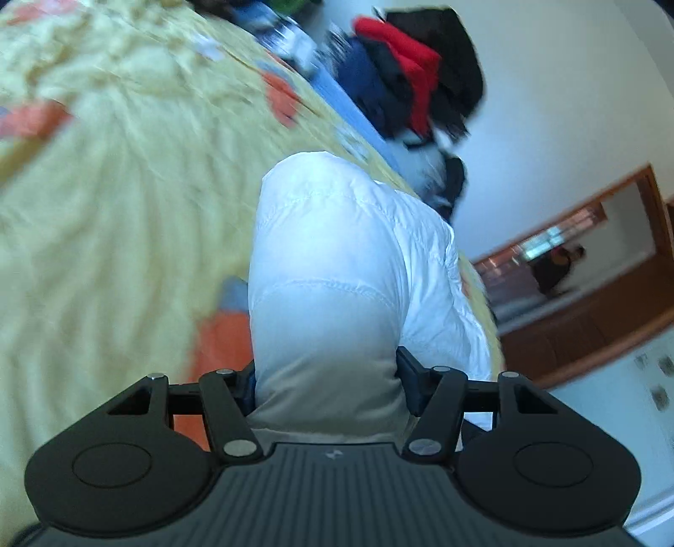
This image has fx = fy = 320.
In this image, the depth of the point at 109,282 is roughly 5.9 in.
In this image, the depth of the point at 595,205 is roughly 64.4 in.
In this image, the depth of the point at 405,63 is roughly 46.7 in.
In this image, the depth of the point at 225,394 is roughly 3.3 in.
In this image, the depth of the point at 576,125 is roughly 57.7 in.
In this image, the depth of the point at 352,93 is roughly 49.3 in.
